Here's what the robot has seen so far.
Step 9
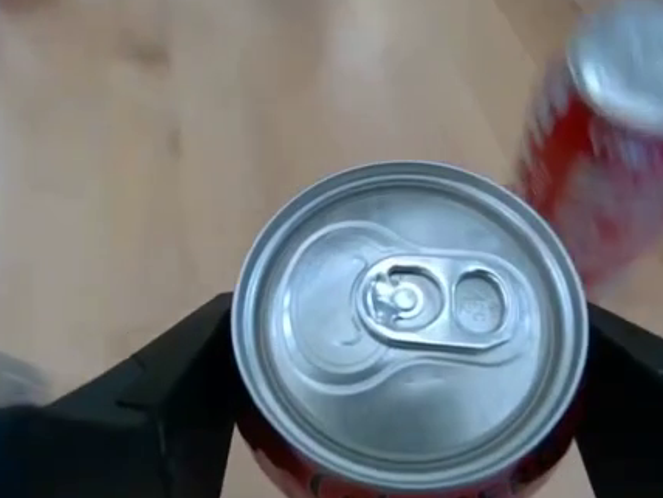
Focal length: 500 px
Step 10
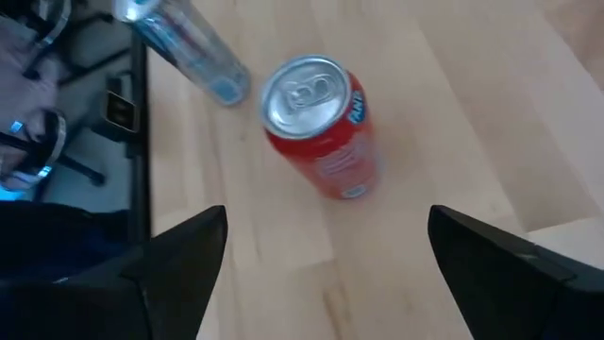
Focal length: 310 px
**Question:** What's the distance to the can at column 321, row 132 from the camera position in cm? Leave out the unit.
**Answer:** 16.5

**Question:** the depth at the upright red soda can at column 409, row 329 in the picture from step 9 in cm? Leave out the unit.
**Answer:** 7.9

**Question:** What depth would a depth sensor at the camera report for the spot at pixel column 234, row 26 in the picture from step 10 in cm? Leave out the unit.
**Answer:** 39.0

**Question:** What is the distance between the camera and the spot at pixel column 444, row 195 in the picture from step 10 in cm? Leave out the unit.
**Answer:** 24.7

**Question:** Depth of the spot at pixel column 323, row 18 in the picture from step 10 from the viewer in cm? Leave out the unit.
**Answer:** 34.7

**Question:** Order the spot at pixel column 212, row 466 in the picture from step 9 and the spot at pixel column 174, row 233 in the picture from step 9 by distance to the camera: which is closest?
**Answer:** spot at pixel column 212, row 466 in the picture from step 9

